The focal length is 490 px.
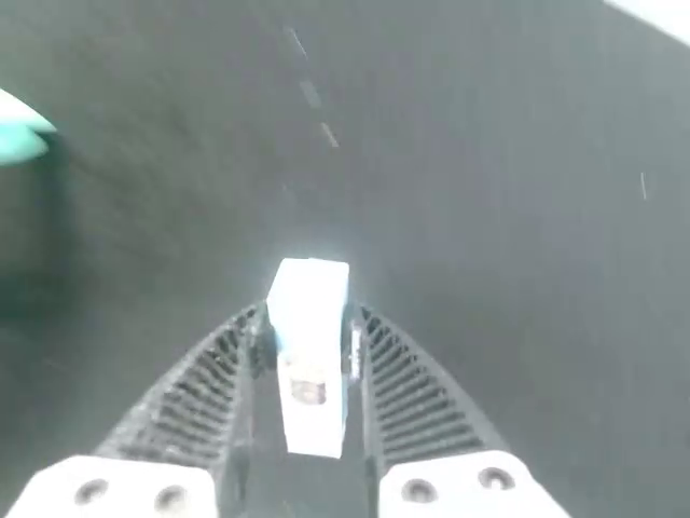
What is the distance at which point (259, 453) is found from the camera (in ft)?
0.804

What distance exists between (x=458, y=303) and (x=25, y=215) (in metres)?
0.244

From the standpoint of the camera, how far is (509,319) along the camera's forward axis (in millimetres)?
302

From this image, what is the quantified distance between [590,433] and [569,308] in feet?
0.246

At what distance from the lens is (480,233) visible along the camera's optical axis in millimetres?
316

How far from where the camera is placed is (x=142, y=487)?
0.070 meters

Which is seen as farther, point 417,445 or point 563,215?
point 563,215

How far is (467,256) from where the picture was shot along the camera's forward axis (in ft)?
1.011

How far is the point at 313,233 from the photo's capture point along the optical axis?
11.34 inches

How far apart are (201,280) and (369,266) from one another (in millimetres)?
96

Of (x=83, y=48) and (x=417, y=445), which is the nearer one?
(x=417, y=445)

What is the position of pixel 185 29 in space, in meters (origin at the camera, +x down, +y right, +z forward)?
(-0.139, -0.096, 0.308)

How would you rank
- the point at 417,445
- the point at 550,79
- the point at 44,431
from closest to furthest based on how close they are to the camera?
the point at 417,445, the point at 44,431, the point at 550,79

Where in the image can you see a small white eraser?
[309,368]

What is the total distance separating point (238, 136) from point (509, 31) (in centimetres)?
22.8

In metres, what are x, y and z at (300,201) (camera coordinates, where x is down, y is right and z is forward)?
(-0.030, -0.023, 0.293)

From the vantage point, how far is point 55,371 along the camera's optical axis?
0.772 feet

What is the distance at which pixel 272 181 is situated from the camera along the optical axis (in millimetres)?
292
